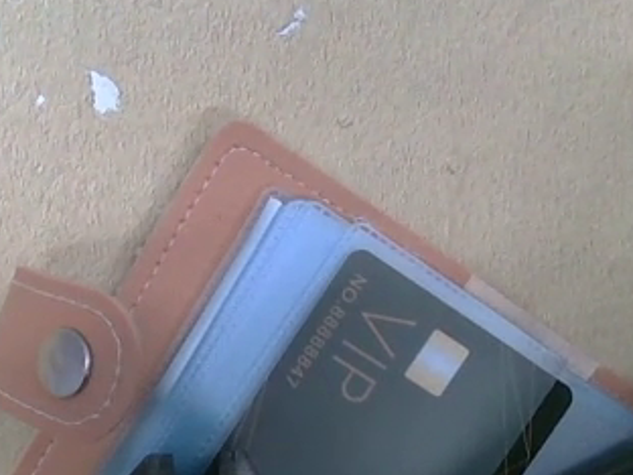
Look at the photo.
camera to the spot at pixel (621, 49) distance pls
About 0.174 metres from the camera.
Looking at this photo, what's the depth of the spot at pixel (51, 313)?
Looks like 0.139 metres.
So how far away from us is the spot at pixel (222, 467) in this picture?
I'd say 0.130 metres.
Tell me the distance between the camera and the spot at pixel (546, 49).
About 0.168 metres.
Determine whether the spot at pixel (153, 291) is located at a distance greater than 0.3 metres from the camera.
No.
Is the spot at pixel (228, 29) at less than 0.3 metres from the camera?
Yes.
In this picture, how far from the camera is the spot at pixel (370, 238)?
Its depth is about 0.150 metres.
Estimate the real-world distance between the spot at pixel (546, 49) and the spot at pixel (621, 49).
About 0.018 metres apart.
